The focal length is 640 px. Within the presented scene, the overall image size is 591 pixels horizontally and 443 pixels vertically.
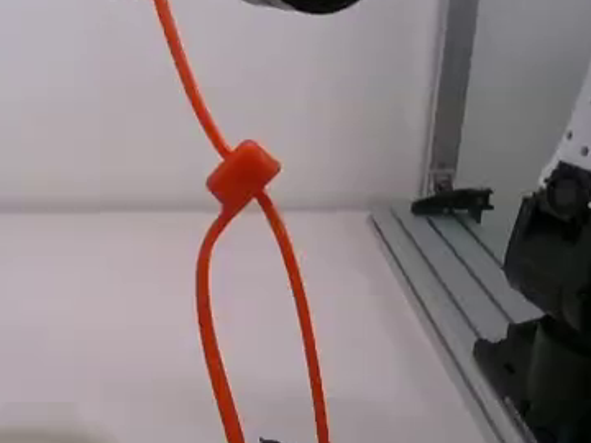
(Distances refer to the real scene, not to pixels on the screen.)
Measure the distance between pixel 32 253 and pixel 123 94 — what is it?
26.4 cm

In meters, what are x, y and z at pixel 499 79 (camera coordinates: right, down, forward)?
(0.273, -0.190, 0.893)

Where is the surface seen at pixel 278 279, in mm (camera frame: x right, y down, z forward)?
(-21, 68, 746)

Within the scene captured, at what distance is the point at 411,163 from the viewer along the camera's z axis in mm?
963

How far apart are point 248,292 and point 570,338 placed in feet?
1.214

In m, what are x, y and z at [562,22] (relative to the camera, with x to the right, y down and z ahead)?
(0.345, -0.258, 0.870)

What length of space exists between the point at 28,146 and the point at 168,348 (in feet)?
1.585

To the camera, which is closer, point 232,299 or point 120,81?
point 232,299

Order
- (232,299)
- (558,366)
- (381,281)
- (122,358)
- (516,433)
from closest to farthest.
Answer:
1. (558,366)
2. (516,433)
3. (122,358)
4. (232,299)
5. (381,281)

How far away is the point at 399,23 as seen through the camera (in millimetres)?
894

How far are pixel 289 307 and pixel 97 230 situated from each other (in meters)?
0.341

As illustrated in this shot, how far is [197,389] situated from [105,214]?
1.563ft

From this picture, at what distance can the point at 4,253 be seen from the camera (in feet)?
2.573

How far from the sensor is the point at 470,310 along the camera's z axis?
618 millimetres

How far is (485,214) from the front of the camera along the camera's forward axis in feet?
3.194

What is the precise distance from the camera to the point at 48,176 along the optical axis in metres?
0.936

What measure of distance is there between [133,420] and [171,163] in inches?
20.43

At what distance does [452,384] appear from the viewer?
554 mm

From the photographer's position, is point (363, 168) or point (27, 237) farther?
point (363, 168)

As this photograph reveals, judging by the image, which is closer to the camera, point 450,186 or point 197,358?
point 197,358

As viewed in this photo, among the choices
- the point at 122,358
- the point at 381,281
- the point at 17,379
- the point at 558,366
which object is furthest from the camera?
the point at 381,281

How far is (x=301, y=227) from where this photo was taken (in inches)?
36.06

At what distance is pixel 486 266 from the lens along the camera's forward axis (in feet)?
2.357
